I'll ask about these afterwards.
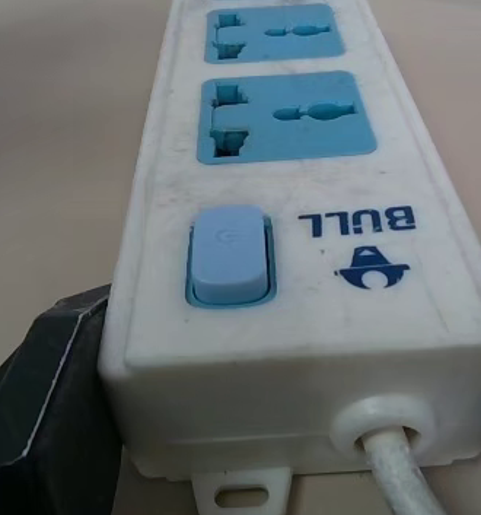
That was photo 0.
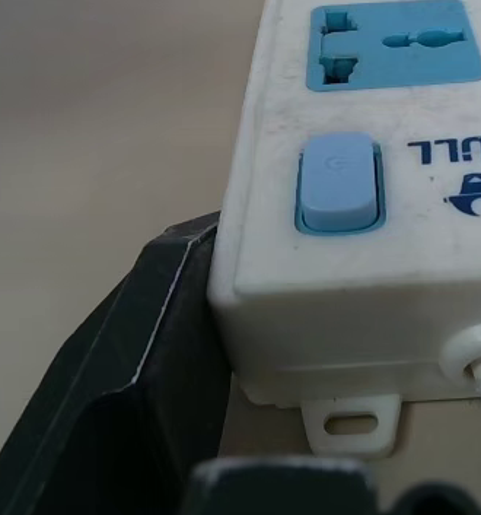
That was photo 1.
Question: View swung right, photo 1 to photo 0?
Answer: Yes.

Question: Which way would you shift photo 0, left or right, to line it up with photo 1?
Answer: Right.

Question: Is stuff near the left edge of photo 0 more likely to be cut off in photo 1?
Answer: No.

